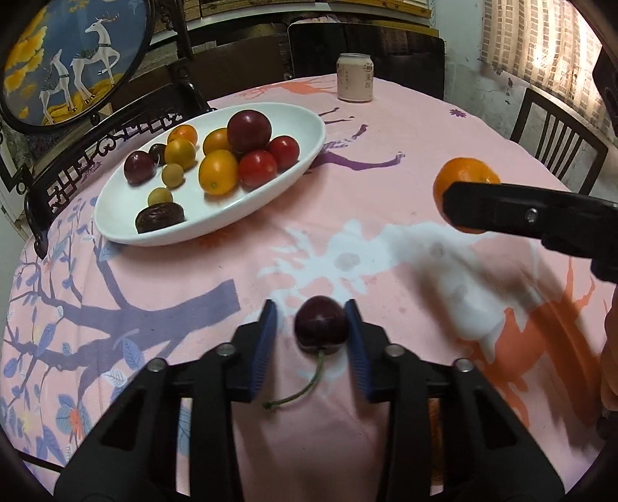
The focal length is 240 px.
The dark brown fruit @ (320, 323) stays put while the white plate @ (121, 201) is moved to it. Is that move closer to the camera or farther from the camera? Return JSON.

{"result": "closer"}

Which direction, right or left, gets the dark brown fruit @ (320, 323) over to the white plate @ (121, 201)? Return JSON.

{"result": "left"}

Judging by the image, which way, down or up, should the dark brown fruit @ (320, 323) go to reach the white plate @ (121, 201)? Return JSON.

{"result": "up"}

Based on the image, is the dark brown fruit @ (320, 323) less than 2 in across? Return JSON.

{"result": true}

